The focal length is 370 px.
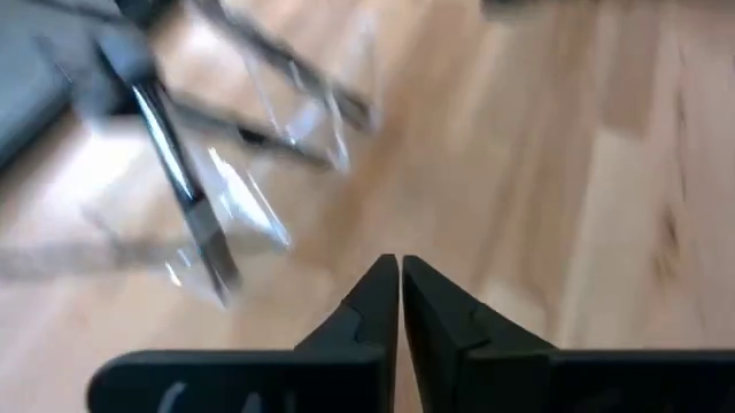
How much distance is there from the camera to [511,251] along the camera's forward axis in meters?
0.235

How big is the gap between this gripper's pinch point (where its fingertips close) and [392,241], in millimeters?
135

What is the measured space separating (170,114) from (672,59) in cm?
37.2

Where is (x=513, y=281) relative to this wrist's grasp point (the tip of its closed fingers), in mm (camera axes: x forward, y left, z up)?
(116, -77, -25)

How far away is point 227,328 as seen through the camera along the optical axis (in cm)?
22.6

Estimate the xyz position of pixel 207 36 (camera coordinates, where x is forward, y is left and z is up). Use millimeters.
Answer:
(364, 160, 172)

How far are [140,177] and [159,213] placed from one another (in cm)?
4.1

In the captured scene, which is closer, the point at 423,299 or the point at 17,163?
the point at 423,299

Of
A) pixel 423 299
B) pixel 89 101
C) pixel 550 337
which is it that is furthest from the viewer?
pixel 550 337

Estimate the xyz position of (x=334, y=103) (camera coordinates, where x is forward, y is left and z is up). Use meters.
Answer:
(0.256, 0.024, 0.073)

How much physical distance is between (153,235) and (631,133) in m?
0.352

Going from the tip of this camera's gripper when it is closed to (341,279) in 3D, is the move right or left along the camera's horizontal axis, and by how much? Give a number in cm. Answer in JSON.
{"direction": "left", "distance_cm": 2.8}

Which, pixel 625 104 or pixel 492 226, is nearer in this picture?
pixel 492 226

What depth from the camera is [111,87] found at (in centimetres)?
16.5

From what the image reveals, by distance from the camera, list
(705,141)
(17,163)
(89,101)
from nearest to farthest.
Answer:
(89,101)
(705,141)
(17,163)

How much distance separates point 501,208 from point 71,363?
28.7cm

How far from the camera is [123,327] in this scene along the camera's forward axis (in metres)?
0.232

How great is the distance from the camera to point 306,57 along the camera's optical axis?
1.105 ft

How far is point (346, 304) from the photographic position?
0.073m

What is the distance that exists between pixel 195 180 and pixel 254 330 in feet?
0.315

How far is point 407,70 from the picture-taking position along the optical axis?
0.318 m

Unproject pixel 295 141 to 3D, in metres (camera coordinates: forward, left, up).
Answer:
(0.291, 0.058, 0.053)

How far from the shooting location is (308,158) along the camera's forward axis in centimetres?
28.1

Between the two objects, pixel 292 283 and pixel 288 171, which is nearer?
pixel 292 283

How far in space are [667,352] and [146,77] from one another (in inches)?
7.64

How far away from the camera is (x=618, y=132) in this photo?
0.271 metres

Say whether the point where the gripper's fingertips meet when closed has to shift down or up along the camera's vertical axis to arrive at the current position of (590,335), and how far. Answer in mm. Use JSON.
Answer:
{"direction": "down", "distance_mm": 52}
